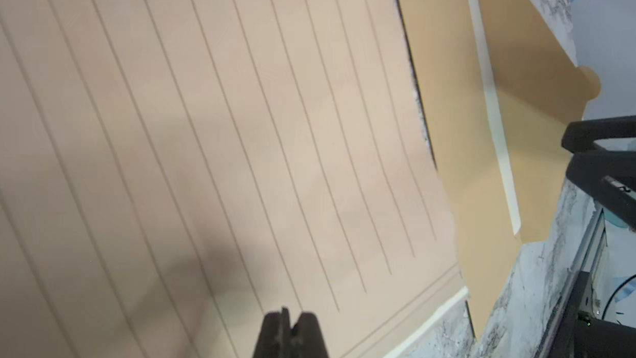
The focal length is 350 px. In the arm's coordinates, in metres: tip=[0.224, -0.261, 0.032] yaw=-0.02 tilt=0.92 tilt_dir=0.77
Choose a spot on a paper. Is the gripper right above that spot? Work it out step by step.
Paper: pixel (105, 83)
Going straight down, the gripper lands at: (239, 307)
Gap right in the image ≈ -0.043 m
Gap up in the image ≈ 0.061 m
Image right, in the arm's axes = (cos(yaw), sin(yaw)) = (cos(-0.02), sin(-0.02)) = (1.000, -0.020)
Image up, in the arm's axes = (-sin(yaw), cos(yaw)) = (0.020, 1.000)
Move = gap right × image right + gap up × image up = -0.043 × (1.000, -0.020) + 0.061 × (0.020, 1.000) = (-0.042, 0.062) m
New position = tip + move = (0.224, -0.261) + (-0.042, 0.062) = (0.182, -0.199) m
Distance to move = √((-0.042)² + 0.062²) = 0.075 m
Lined up (within 0.02 m)? 0.075 ≥ 0.02, so no
